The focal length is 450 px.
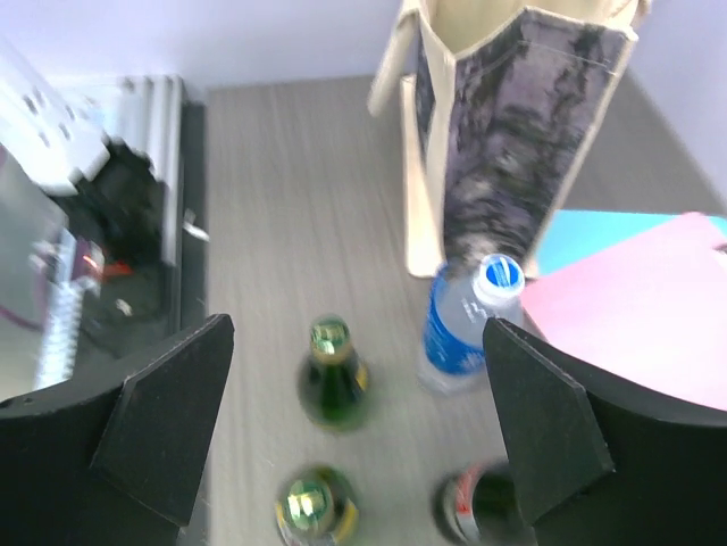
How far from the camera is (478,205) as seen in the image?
1.570 feet

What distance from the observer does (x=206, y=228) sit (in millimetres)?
559

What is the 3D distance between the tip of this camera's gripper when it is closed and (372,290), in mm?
370

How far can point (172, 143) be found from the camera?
62.2 cm

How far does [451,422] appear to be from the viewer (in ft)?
1.472

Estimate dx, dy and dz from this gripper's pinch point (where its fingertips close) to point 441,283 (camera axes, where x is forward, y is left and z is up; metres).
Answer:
(0.211, -0.064, 0.009)

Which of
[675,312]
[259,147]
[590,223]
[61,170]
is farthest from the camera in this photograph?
[259,147]

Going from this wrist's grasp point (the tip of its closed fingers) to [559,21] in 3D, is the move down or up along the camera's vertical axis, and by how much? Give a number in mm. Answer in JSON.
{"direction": "up", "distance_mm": 184}

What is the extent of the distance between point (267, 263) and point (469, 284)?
0.930ft

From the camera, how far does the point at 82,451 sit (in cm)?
7.0

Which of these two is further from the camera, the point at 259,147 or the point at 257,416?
the point at 259,147

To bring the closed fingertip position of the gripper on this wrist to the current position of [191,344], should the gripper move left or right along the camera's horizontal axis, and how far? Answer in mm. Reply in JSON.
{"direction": "left", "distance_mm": 41}

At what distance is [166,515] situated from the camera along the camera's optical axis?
10.0cm

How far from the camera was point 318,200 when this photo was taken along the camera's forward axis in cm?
58.1

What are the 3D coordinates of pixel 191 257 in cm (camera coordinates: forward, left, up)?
(54.7, 21.4, 1.8)

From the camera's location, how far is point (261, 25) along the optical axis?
0.638 meters

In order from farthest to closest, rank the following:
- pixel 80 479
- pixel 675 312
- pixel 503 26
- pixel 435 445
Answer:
1. pixel 675 312
2. pixel 435 445
3. pixel 503 26
4. pixel 80 479

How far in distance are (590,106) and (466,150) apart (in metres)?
0.098

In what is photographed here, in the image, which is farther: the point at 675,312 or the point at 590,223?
the point at 590,223

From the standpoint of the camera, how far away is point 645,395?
81 mm

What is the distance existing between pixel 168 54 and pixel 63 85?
0.167 meters

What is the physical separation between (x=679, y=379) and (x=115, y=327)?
611 millimetres

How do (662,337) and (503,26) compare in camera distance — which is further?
(662,337)

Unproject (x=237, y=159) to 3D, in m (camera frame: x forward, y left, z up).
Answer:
(0.611, 0.175, 0.155)

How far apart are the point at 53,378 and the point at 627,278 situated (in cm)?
65.2

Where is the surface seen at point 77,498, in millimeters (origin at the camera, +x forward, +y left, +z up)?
(70, 46, -36)

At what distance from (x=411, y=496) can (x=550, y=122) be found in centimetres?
35.2
